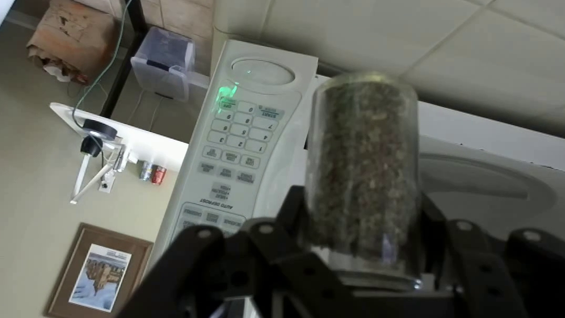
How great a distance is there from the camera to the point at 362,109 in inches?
5.97

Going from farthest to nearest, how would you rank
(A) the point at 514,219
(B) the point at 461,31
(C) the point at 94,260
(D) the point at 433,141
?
(C) the point at 94,260 > (A) the point at 514,219 > (D) the point at 433,141 > (B) the point at 461,31

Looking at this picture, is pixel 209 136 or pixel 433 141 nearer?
pixel 209 136

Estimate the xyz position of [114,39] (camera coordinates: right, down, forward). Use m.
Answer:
(-1.109, -0.793, 2.559)

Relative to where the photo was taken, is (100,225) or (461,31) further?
(100,225)

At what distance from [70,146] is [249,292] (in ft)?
9.46

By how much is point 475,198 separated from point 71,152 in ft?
8.77

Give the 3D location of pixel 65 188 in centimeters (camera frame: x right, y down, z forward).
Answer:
(-144.4, 20.0, 255.9)

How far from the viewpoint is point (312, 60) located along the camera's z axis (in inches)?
15.58

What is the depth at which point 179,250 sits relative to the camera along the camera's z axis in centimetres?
11.0

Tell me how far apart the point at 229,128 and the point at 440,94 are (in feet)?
0.77

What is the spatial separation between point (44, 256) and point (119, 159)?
0.82 m

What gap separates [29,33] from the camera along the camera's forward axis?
2.74m

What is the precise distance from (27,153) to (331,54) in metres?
2.79

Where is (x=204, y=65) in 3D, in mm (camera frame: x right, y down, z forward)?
(-561, -675, 2789)

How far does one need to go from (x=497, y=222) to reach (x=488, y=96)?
9.74 inches

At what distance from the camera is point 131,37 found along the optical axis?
2573 mm

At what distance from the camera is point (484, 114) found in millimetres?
439

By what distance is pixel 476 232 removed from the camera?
124 millimetres

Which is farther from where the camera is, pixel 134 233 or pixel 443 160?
pixel 134 233

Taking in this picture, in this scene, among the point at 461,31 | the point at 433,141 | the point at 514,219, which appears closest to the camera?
the point at 461,31

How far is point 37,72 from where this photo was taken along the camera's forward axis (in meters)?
2.69

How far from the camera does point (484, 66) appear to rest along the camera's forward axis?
14.28 inches
